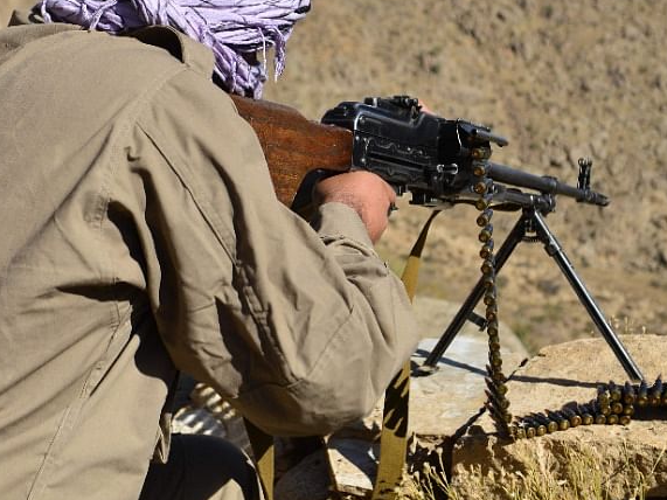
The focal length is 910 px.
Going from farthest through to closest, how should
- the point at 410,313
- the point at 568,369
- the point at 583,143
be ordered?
the point at 583,143 → the point at 568,369 → the point at 410,313

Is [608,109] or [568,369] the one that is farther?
[608,109]

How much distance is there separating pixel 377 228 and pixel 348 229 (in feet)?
0.59

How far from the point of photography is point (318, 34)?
60.2 feet

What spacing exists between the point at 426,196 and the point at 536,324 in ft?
30.0

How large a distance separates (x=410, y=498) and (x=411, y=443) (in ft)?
0.60

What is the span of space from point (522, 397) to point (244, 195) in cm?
168

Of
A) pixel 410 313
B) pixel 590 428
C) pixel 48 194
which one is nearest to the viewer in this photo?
pixel 48 194

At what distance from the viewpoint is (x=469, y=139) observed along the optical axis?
2.47m

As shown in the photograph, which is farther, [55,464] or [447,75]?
[447,75]

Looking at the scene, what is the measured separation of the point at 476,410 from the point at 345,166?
1064 mm

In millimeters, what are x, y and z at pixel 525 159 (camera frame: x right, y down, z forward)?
(3653, -1726, 17459)

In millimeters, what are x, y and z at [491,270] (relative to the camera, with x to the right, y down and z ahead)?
(427, 56, 2479)

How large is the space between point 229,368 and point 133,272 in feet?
0.74

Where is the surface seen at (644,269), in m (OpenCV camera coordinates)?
(5.21, 0.33, 15.35)

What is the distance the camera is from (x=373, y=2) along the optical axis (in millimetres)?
19934

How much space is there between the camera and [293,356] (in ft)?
4.66

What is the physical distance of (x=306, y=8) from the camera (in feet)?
6.52

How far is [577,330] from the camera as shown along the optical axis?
446 inches

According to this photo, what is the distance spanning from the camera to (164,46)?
5.18 feet

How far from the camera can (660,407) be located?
8.32 ft

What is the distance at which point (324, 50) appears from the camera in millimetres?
18020
